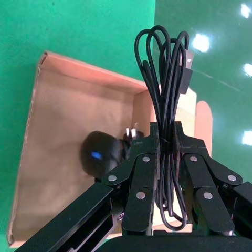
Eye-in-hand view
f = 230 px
**Question:** i need the depth for the spot at <144, 159>
In m, please. Roughly is fine.
**Answer:** 0.11

**Question:** closer to camera: the spot at <125, 167> or the spot at <58, 143>?
**Answer:** spot at <125, 167>

**Question:** What's the depth of the spot at <24, 76> in this frame? In m, please. Roughly is fine.
**Answer:** 0.31

**Question:** Could you estimate how far the black mouse located at <99, 154> is from the camera? In m, please. Roughly is fine.
**Answer:** 0.33

**Question:** Judging from the image, how far is the black mouse located at <99, 154> from the spot at <24, 76>? In m, please. Roughly is fine.
**Answer:** 0.14

**Question:** Which one is closer to the lens, the spot at <91, 29> or the spot at <63, 197>, in this image?
**Answer:** spot at <63, 197>

**Question:** What's the camera's distance to the spot at <15, 213>? In m, please. Roughly is fine.
**Answer:** 0.29

